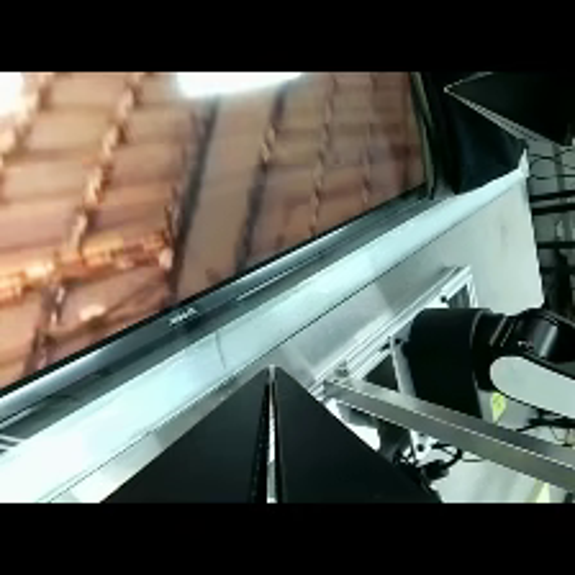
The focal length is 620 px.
depth of the point at (155, 245)
Report lengths in inches. 18.0
Compute the depth of the point at (370, 350) in camera coordinates. Report lengths in inches. 24.6
the depth at the point at (417, 394)? Report lengths in inches. 27.0
I need to know which of the point at (222, 376) and the point at (396, 447) is farther from the camera. point at (396, 447)
how far apart the point at (155, 245) and the point at (222, 376)
Report lengths in inches. 4.7
